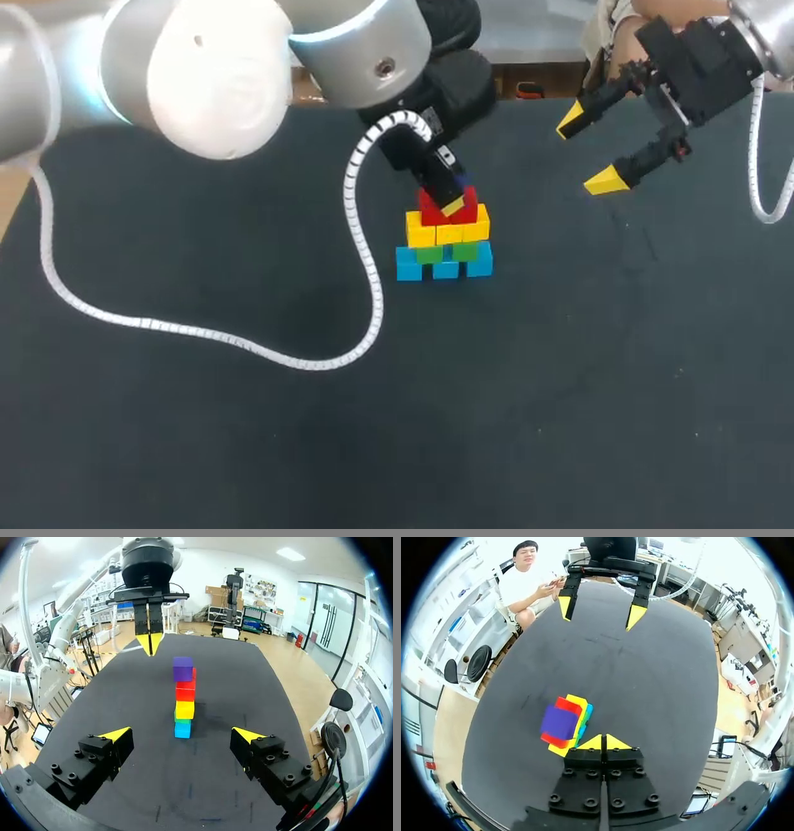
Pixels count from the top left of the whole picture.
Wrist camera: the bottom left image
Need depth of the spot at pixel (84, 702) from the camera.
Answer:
29.7 cm
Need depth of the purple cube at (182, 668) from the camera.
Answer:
20.5 cm
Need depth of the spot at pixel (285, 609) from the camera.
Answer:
321.9 cm
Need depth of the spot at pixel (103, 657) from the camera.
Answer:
190.1 cm
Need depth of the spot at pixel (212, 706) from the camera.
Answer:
34.1 cm
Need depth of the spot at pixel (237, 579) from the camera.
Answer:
171.4 cm
